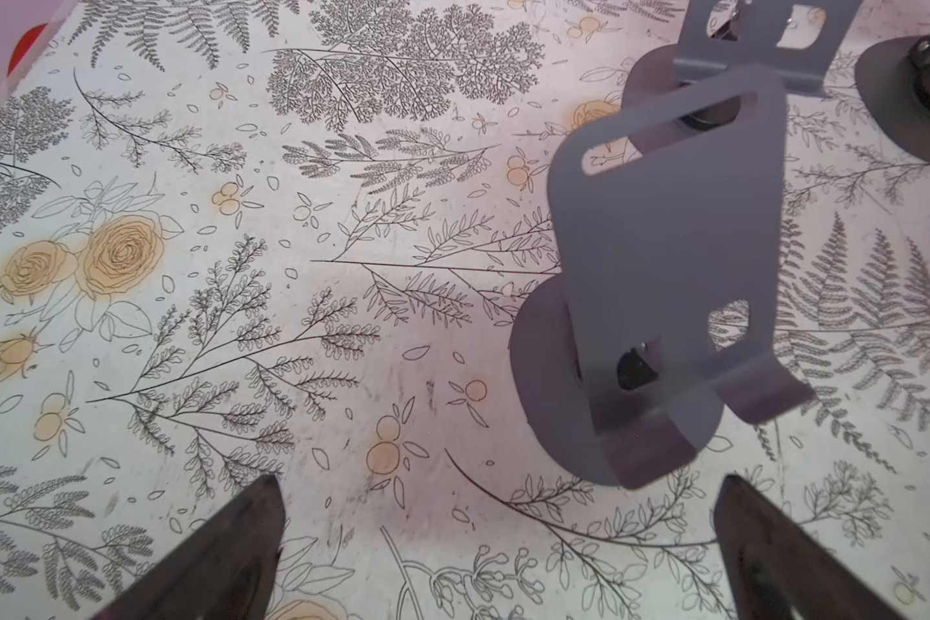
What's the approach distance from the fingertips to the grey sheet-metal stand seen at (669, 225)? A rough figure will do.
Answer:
3 centimeters
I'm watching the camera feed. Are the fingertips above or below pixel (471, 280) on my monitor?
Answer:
below
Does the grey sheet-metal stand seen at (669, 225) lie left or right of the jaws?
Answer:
right
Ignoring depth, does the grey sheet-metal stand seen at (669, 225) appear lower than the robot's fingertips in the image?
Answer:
no
